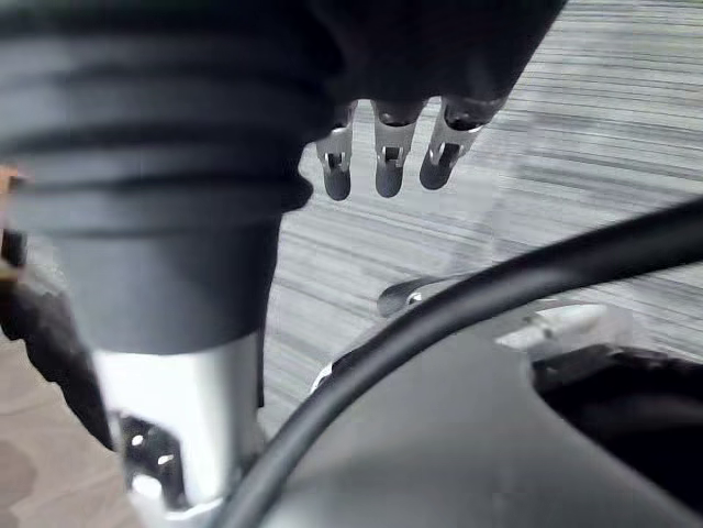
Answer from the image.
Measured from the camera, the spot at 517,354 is 7.2 cm away.
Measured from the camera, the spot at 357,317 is 62.3 cm away.
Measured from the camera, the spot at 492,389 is 6.3 cm away.
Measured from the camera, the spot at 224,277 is 5.0 cm away.
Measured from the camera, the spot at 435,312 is 4.7 cm away.
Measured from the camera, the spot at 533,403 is 6.1 cm away.
